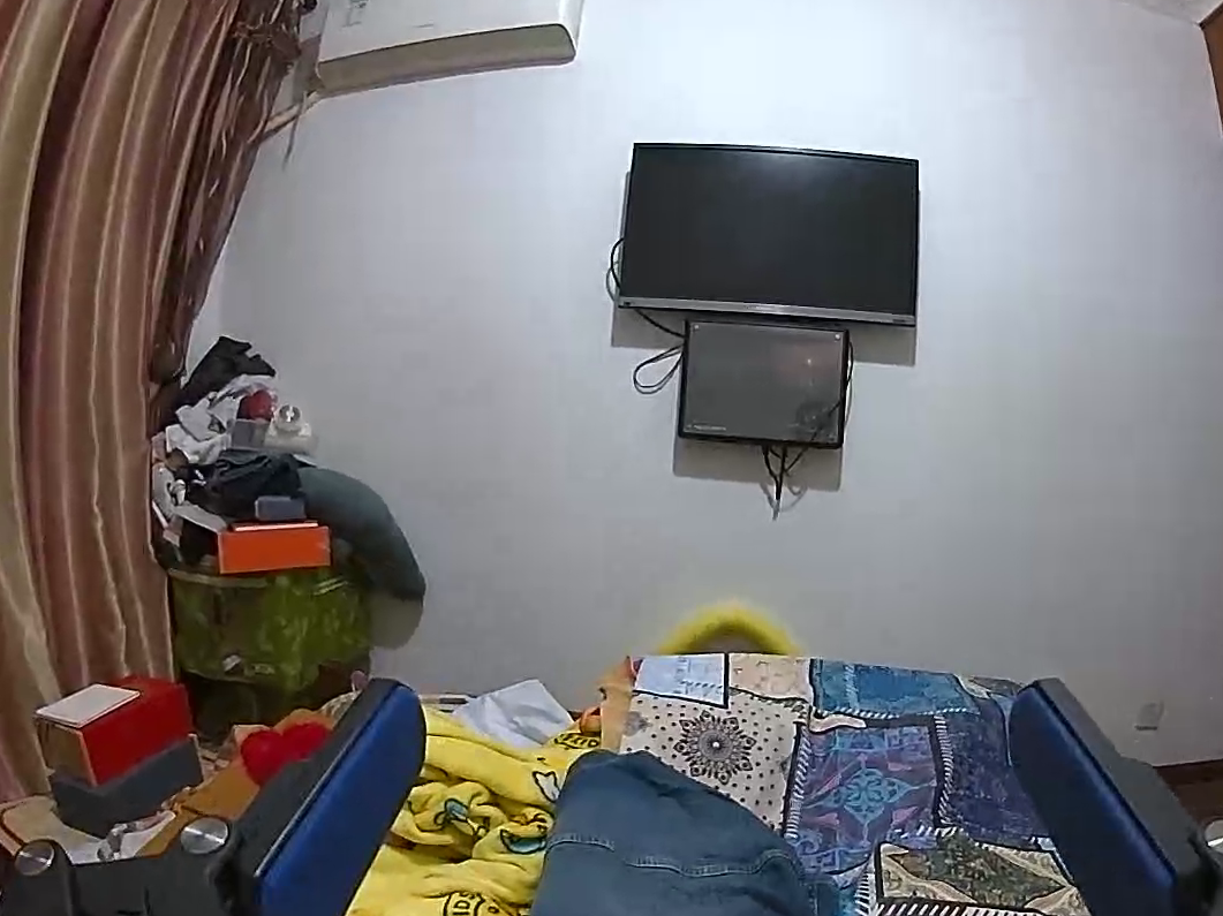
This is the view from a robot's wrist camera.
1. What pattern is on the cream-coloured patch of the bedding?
Black dots around a mandala-like motif
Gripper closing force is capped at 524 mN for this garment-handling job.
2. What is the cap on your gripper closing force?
524 mN
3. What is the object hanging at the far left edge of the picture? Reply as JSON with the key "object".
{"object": "curtain"}
4. Quick check: width of the smaller screen near (764, 380) in mm?
399 millimeters.
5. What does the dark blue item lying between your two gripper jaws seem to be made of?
It seems to be made of denim fabric.
